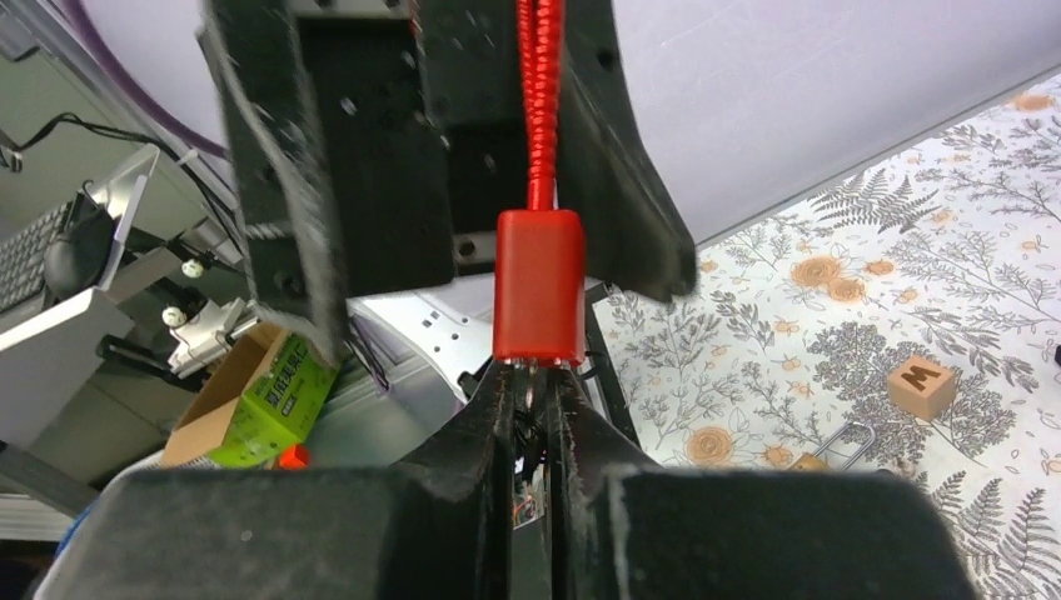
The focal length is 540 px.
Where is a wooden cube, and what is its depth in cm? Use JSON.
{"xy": [922, 384], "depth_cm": 37.7}
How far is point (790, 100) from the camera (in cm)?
65.6
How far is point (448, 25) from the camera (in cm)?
16.2
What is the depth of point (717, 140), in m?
0.68
